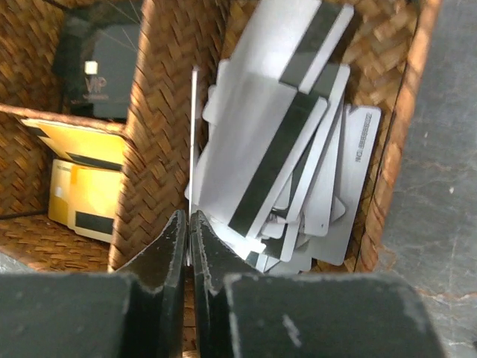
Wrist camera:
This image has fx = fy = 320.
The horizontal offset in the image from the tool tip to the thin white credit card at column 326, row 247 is 7.5 cm right.
